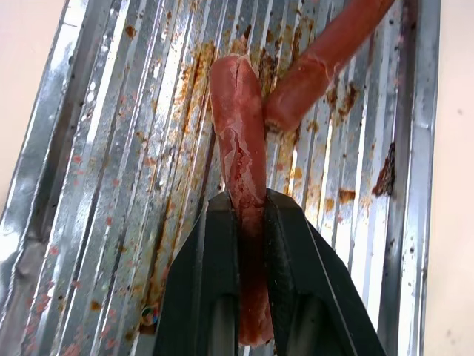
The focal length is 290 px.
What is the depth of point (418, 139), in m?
0.109
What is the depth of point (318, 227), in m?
0.105
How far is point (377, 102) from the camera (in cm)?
11.3
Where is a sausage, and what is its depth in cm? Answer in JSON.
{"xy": [306, 81], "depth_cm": 10.2}
